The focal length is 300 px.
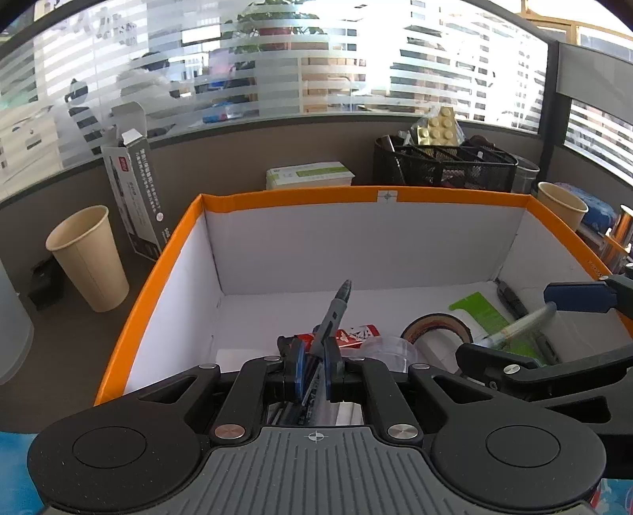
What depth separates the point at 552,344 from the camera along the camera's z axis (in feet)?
0.606

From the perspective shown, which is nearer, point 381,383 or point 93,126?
point 381,383

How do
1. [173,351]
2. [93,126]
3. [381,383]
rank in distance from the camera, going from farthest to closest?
[93,126] → [173,351] → [381,383]

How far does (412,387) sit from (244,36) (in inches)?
13.68

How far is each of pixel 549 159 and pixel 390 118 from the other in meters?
0.388

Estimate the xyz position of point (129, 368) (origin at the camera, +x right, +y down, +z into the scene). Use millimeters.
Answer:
(-80, 40, 102)

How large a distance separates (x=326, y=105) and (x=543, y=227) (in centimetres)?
27.2

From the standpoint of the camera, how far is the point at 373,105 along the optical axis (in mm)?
328

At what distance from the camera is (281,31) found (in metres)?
0.244

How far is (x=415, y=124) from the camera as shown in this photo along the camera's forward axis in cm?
33.9

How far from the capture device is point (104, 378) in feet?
0.283

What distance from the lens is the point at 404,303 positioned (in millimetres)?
254

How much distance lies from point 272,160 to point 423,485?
346mm

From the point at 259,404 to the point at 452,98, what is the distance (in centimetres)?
44.8

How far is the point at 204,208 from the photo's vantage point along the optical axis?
0.677 feet

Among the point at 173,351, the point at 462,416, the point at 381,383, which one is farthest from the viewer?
the point at 173,351

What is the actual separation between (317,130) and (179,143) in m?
0.163

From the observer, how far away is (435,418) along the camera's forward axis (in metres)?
0.067

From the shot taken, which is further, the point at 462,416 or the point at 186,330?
the point at 186,330

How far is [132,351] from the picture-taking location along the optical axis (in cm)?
10.7

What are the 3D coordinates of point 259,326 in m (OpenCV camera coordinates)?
(-0.048, 0.043, 0.238)

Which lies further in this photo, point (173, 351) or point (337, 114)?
point (337, 114)

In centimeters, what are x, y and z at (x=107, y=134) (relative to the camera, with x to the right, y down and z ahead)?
(-23.1, -15.3, 23.6)
